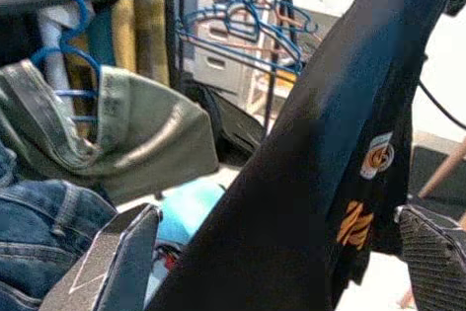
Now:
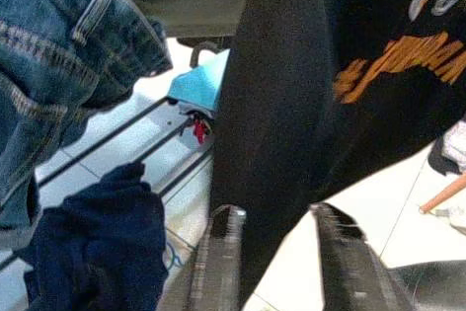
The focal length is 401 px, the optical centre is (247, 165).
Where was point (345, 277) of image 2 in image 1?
on the gripper
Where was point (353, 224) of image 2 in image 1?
on the gripper
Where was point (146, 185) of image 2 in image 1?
out of view
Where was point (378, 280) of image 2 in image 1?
on the gripper
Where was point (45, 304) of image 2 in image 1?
out of view
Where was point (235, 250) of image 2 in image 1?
on the gripper
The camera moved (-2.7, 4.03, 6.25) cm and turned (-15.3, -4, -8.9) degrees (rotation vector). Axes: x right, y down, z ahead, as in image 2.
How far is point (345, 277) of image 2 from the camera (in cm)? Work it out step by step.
In image 1: it moves with the camera, so can't triangulate
Depth ≈ 8.1 cm
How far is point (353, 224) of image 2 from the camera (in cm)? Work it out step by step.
In image 1: it moves with the camera, so can't triangulate
Depth ≈ 9.8 cm
